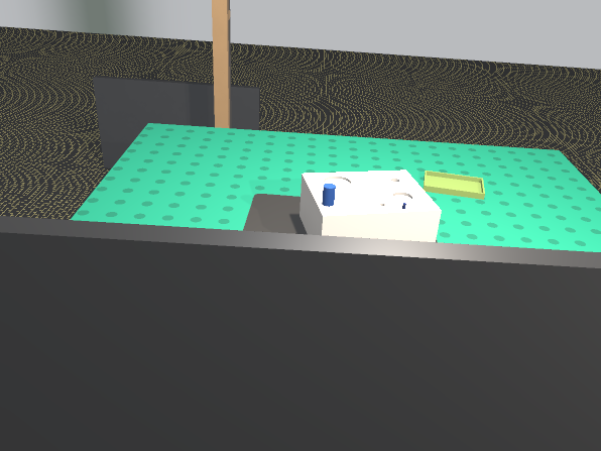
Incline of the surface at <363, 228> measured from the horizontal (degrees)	90 deg
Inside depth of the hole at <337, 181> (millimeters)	4 mm
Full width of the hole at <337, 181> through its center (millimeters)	45 mm
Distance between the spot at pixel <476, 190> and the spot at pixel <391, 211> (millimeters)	344 mm
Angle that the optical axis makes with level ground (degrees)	29 deg
